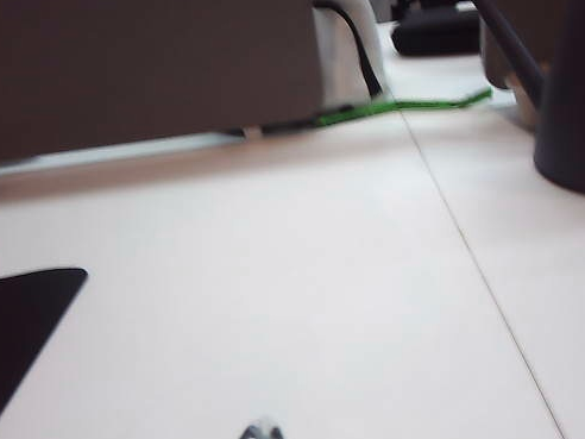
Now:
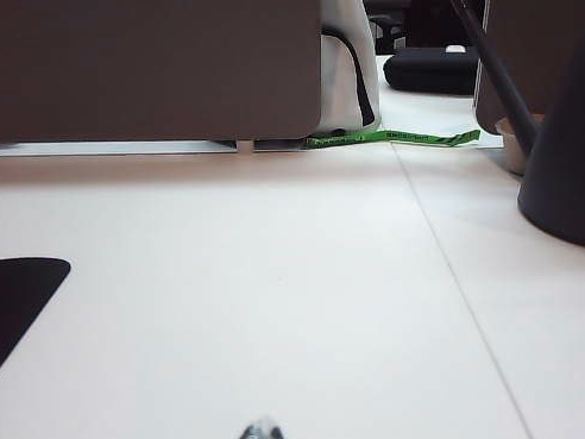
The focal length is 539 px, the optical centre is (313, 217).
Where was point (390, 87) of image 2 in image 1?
[399, 54]
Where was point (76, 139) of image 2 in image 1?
[88, 147]
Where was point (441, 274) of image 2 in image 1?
[453, 243]
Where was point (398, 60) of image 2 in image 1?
[406, 25]
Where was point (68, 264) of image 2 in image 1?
[85, 273]
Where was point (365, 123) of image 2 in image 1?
[372, 95]
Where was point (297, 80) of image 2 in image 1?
[296, 60]
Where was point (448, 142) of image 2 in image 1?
[460, 104]
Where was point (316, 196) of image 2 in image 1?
[325, 177]
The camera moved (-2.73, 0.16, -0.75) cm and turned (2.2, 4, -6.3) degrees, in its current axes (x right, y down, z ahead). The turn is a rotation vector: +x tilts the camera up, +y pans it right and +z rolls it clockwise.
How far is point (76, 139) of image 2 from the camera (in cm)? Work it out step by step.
Same point in image 1: (88, 147)
Lens distortion: small
Without the rotation = (88, 147) rotated by (-2.2, -4, 6.3) degrees = (52, 139)
Parallax in x = 52 − 76 = -24 px
Pixels from centre = 52 − 313 = -261 px
Depth = (focal length × move right − pixels from centre × move ahead) ÷ parallax = (539 × (-2.73) − (-261) × (-0.75)) ÷ (-24) = (-1471.47 − 195.75) ÷ (-24) = -1667.22 ÷ (-24) = 69.5 cm
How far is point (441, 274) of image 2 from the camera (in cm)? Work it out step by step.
Same point in image 1: (453, 243)
Lens distortion: small
Without the rotation = (453, 243) rotated by (-2.2, -4, 6.3) degrees = (409, 276)
Parallax in x = 409 − 441 = -32 px
Pixels from centre = 409 − 313 = 96 px
Depth = (focal length × move right − pixels from centre × move ahead) ÷ parallax = (539 × (-2.73) − 96 × (-0.75)) ÷ (-32) = (-1471.47 − (-72)) ÷ (-32) = -1399.47 ÷ (-32) = 43.7 cm
